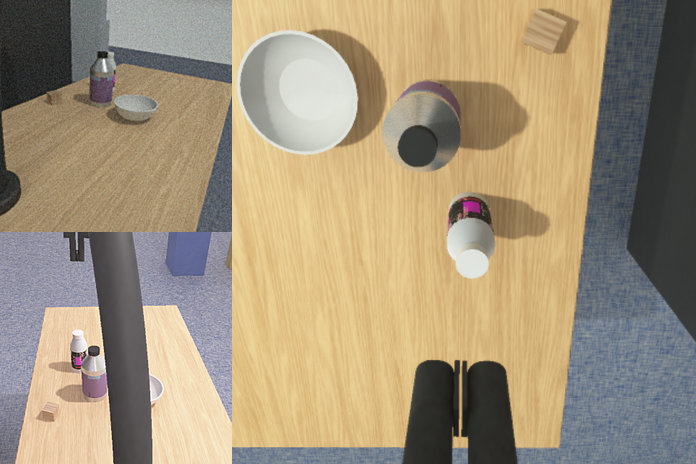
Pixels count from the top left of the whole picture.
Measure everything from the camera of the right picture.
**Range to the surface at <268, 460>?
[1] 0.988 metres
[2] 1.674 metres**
2

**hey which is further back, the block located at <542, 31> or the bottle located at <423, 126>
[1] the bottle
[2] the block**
2

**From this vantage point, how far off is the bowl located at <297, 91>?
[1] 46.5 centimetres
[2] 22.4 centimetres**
1

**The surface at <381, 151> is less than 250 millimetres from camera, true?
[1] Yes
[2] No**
2

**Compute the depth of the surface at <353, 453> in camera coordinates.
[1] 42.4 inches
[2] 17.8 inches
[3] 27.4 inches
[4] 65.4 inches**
4

